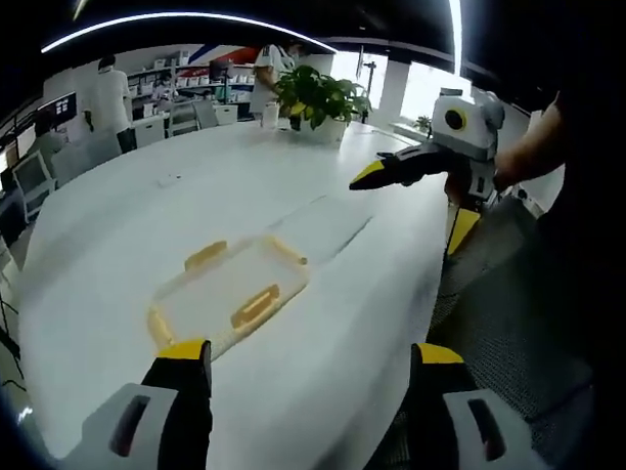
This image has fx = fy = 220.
camera distance: the potted plant @ (316, 93) less than the white table @ (142, 196)?
[a] Yes
[b] No
Answer: b
So is the spot at (477, 166) further from the camera than 10 cm, would you say?
[a] Yes
[b] No
Answer: a
Next, the distance between the white table @ (142, 196) and the potted plant @ (316, 93).
[a] 107.9 cm
[b] 65.6 cm
[c] 177.5 cm
Answer: b
If I drew a straight line from the spot at (157, 228) to the spot at (186, 172), how long would it be?
[a] 25.2 cm
[b] 16.4 cm
[c] 10.6 cm
[d] 38.7 cm
Answer: a
When you look at this picture and think about how far things are from the camera, which would you say is nearer, the spot at (401, 130) or the spot at (157, 228)?
[a] the spot at (157, 228)
[b] the spot at (401, 130)
Answer: a
